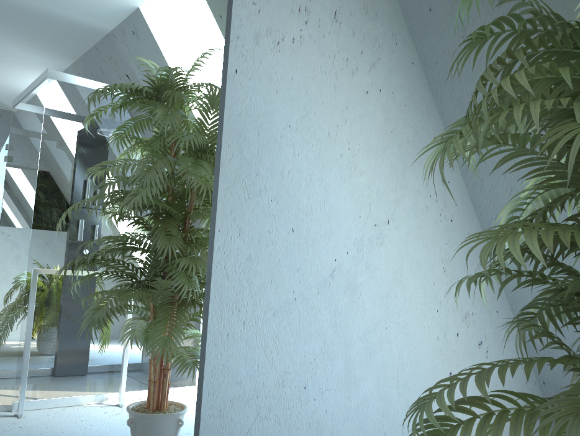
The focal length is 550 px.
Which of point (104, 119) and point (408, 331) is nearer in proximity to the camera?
point (104, 119)

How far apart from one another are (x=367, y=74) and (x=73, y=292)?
128cm

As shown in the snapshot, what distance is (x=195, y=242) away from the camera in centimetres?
161

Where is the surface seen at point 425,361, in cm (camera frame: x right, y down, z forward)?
(54, 57, 219)

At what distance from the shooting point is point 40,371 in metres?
1.34

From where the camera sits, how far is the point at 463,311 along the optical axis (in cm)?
236

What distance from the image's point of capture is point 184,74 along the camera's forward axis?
1.61 m

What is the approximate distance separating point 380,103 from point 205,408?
1243 millimetres

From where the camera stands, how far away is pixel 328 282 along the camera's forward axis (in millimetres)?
1890

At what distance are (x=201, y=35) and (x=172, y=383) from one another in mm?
1008

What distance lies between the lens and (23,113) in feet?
4.40

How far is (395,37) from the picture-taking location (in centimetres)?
214

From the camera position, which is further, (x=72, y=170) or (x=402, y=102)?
(x=402, y=102)

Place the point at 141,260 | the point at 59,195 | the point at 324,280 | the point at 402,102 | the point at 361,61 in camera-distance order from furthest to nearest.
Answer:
the point at 402,102 > the point at 361,61 > the point at 324,280 > the point at 141,260 > the point at 59,195

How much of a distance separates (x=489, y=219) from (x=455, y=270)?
28 cm

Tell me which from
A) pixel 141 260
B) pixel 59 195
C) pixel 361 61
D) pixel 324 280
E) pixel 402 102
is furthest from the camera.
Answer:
pixel 402 102

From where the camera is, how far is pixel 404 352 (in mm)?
2115

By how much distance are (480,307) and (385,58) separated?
3.82 ft

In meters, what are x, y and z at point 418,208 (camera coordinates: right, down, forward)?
(0.51, -0.04, 2.19)

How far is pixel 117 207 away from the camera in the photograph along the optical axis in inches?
57.8

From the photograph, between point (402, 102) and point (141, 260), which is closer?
point (141, 260)

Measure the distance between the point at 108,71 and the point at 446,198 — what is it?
4.74 ft

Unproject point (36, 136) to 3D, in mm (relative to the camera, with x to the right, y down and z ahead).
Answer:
(-616, -198, 1354)
